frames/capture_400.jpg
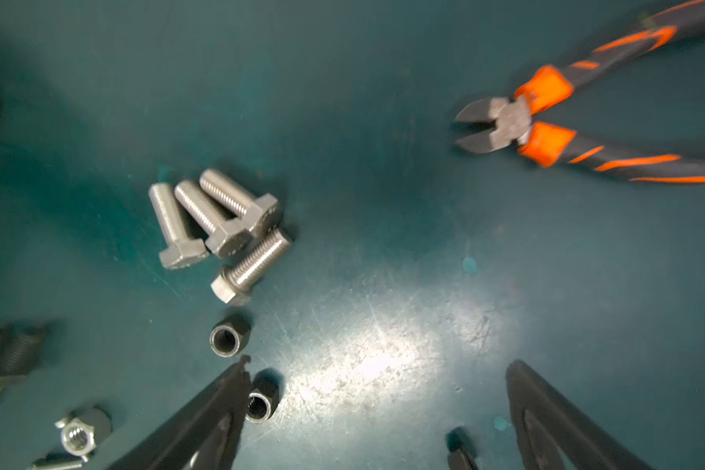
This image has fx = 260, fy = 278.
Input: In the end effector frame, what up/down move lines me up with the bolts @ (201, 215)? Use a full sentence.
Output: In gripper coordinates, the vertical delta from the gripper's pointing axis to the bolts @ (201, 215) is 0.020 m up.
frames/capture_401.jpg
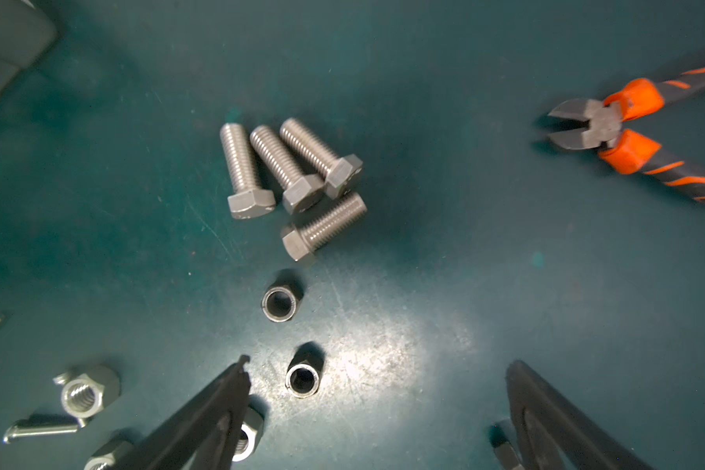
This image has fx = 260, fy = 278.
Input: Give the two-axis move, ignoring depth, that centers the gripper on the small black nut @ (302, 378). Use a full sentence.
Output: Along its own axes, the gripper should go toward the small black nut @ (302, 378) by 0.047 m to the left and 0.072 m down.
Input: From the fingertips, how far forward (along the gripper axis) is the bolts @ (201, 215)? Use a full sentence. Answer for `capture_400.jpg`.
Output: The along-axis distance from the fingertips to the bolts @ (201, 215) works out to 0.090 m.
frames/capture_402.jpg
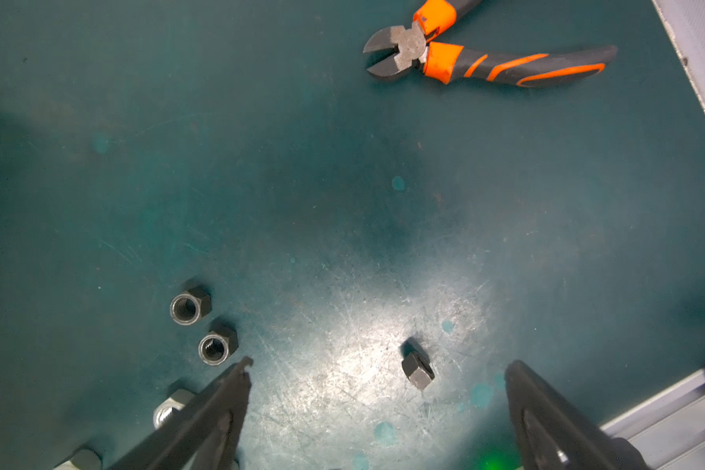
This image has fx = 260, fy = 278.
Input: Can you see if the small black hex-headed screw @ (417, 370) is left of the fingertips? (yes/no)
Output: no
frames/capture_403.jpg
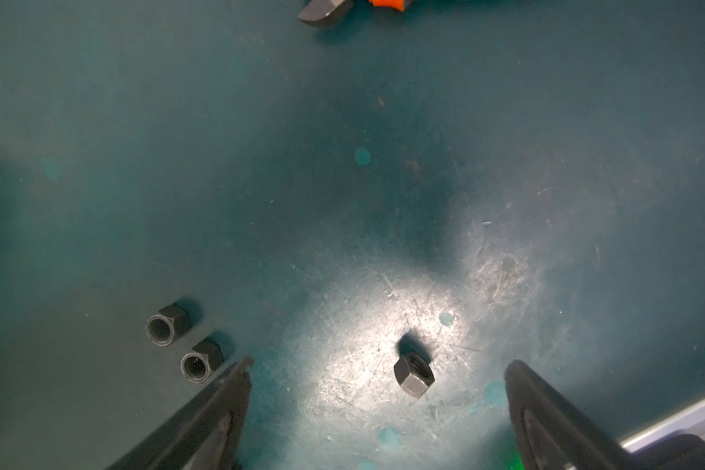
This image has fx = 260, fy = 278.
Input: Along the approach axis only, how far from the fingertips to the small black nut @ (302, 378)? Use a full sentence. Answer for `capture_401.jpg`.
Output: Projected onto the approach axis, the distance from the fingertips to the small black nut @ (302, 378) comes to 0.051 m.
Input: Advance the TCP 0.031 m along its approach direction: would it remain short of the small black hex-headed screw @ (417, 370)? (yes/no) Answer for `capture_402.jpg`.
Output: yes
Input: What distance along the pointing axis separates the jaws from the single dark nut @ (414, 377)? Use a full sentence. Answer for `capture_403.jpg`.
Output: Ignoring sideways offset, the single dark nut @ (414, 377) is ahead of the fingertips along the gripper's axis by 0.033 m.
